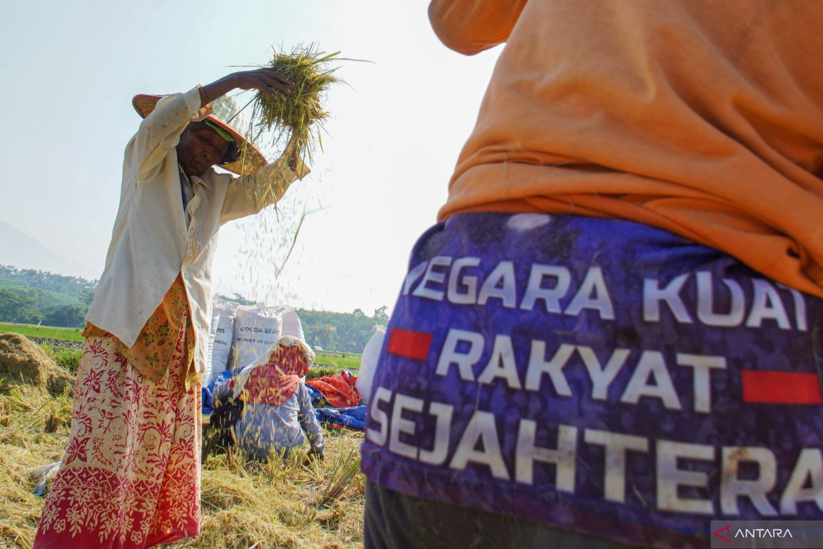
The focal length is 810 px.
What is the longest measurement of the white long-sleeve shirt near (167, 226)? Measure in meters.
Around 0.80 metres
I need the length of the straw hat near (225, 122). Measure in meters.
Around 0.49 metres
